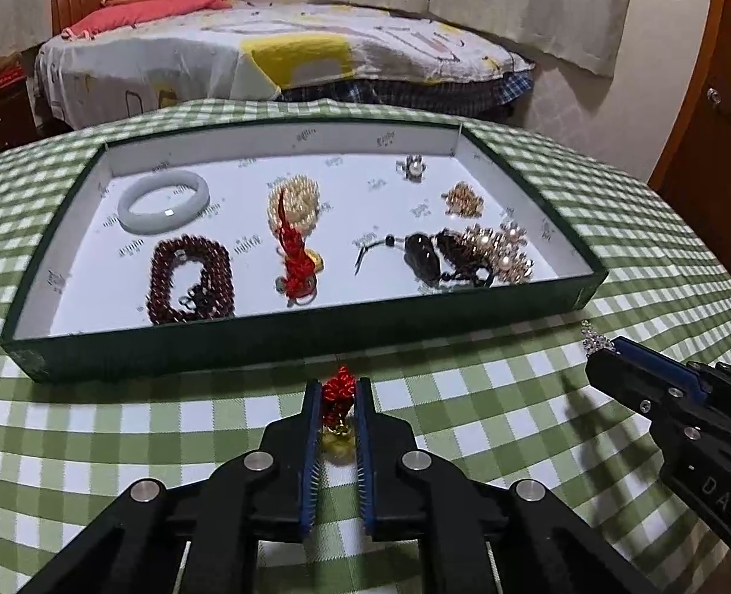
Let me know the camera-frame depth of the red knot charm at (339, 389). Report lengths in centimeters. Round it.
13
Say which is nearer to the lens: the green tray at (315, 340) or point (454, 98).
green tray at (315, 340)
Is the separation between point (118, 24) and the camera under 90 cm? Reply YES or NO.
NO
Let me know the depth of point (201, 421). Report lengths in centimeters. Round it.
14
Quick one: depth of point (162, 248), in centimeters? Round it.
18
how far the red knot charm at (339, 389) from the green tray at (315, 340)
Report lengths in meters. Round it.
0.03
